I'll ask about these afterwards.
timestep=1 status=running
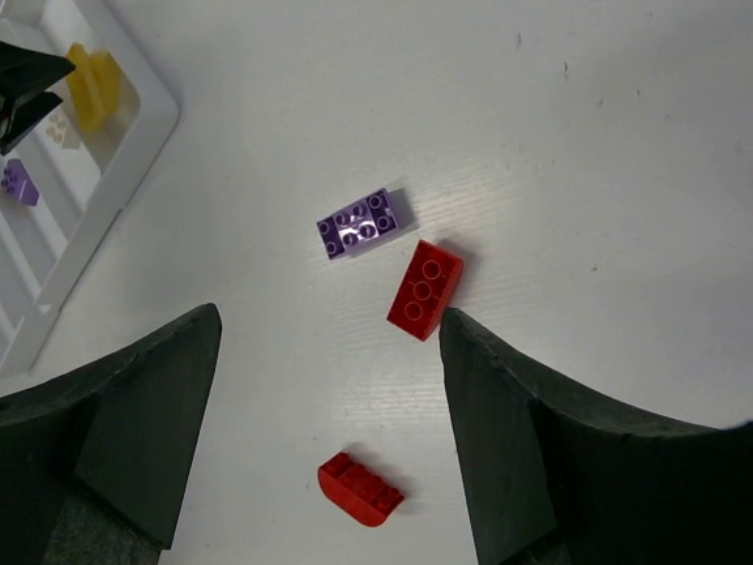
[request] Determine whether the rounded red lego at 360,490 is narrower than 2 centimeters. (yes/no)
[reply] No
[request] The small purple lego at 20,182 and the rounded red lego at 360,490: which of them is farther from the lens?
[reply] small purple lego
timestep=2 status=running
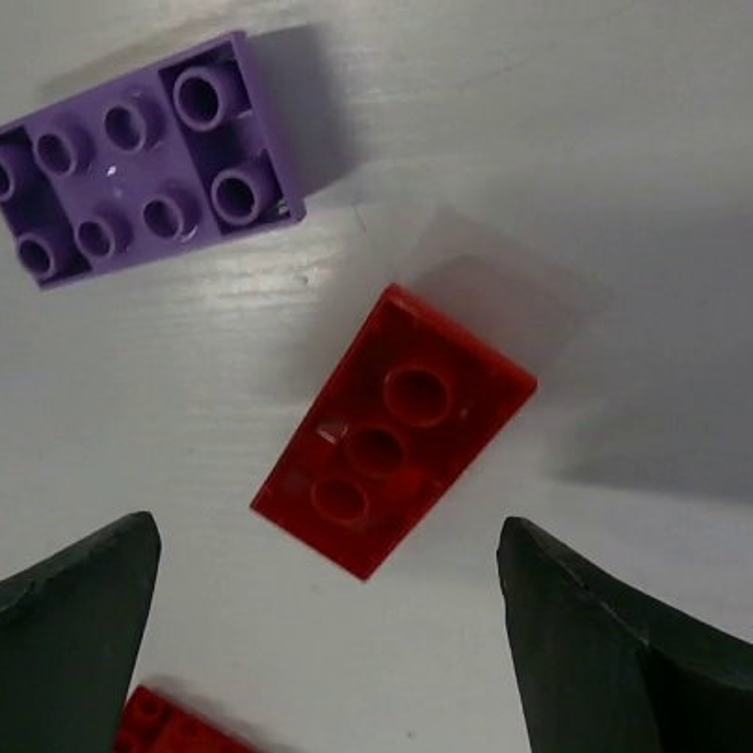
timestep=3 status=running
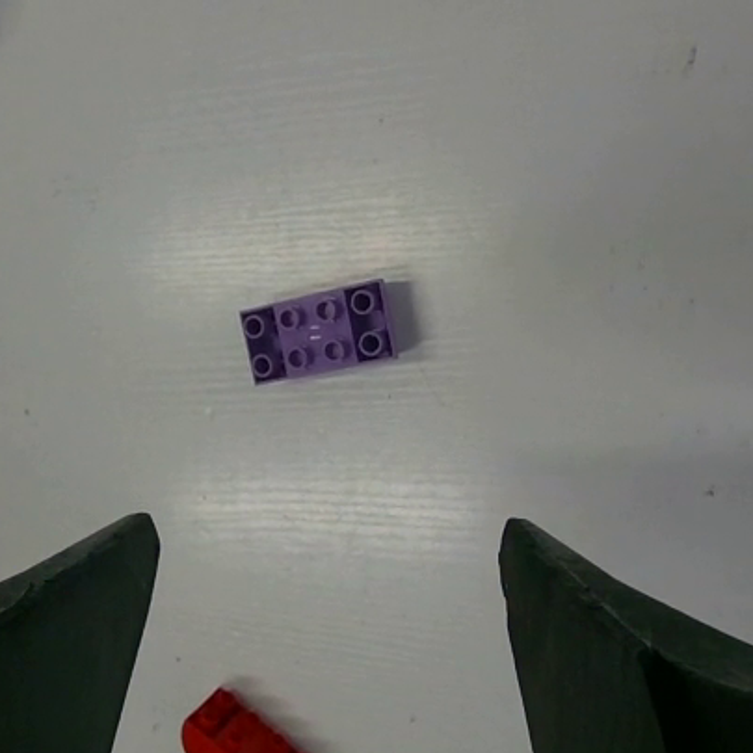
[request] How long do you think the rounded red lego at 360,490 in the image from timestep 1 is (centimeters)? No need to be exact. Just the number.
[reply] 6
